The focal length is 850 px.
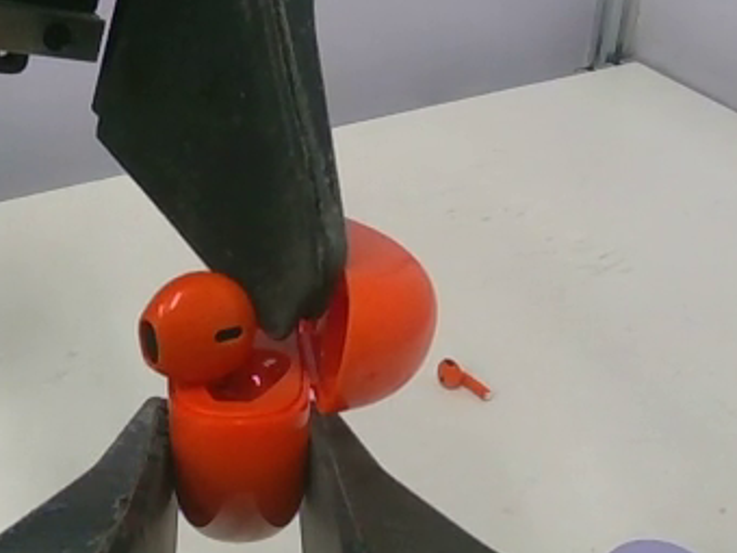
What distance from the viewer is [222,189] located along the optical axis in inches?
4.96

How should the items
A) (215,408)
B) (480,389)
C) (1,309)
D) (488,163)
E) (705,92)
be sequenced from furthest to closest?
(705,92) → (488,163) → (1,309) → (480,389) → (215,408)

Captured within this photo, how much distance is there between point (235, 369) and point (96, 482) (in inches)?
1.04

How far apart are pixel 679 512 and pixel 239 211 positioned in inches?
13.89

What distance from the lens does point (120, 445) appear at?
11.4 centimetres

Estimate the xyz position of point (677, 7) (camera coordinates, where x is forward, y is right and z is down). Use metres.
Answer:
(0.830, 0.280, -0.246)

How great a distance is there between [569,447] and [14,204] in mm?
464

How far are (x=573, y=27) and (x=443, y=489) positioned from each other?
627mm

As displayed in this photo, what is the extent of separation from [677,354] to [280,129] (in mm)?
435

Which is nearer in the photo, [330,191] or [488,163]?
[330,191]

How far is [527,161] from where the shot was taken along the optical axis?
69.5cm

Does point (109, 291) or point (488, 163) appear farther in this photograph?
point (488, 163)

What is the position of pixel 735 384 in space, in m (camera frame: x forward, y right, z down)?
(0.484, 0.197, 0.060)

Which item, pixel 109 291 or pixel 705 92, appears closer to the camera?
pixel 109 291

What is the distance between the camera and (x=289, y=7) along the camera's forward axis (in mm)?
119

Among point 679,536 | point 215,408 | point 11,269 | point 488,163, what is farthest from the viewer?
point 488,163

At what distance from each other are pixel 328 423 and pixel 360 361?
19mm

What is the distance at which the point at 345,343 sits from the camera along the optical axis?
111mm

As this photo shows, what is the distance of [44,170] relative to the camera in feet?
2.464

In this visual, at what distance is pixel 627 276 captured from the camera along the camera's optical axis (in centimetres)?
56.6

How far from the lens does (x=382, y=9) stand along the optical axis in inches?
31.75

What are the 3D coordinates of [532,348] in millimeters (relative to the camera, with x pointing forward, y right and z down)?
(509, 94, 42)

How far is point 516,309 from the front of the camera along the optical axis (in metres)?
0.538
